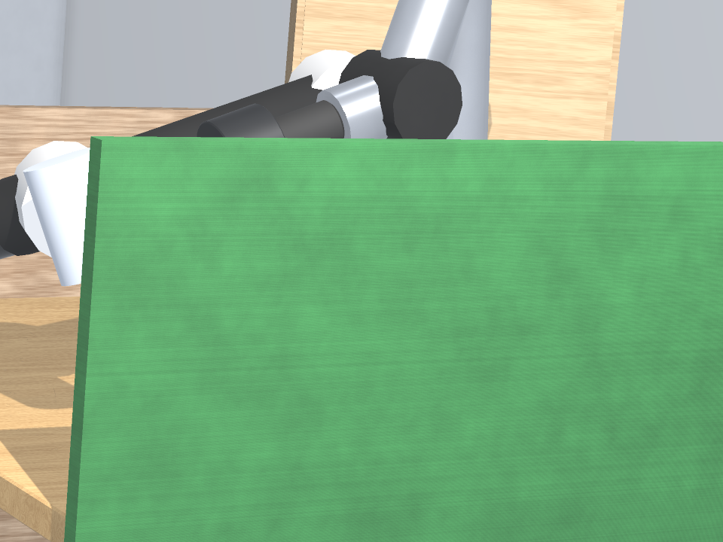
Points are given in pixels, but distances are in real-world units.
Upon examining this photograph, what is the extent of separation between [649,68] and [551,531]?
13.676 ft

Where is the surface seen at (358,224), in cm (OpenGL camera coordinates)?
(-0.2, 3.7, -221.3)

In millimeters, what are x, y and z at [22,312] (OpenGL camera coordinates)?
(-362, -45, -2960)

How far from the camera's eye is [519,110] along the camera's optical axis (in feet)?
9.73

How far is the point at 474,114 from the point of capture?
257.4cm

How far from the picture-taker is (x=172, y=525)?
7.146 feet

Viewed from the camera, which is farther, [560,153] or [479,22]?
[479,22]

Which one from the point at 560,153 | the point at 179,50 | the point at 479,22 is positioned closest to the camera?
the point at 560,153

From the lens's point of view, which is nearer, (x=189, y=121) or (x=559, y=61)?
(x=189, y=121)

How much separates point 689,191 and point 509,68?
614 millimetres

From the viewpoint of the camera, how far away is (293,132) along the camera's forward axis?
244.3 centimetres

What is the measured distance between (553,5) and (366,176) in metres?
0.80

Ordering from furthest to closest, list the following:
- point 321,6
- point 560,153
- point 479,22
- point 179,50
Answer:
point 179,50, point 321,6, point 479,22, point 560,153

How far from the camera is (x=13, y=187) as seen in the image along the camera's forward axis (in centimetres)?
251.7

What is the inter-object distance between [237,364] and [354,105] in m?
0.37

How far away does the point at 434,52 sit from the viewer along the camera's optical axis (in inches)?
98.39

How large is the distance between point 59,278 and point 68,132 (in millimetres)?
1051

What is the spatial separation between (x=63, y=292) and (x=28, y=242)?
92.8cm

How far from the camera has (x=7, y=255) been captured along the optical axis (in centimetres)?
256.0

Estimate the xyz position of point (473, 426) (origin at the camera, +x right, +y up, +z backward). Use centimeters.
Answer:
(9.3, -12.9, -230.7)

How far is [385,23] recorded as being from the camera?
2.94m

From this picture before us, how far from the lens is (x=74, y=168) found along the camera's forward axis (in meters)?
2.34
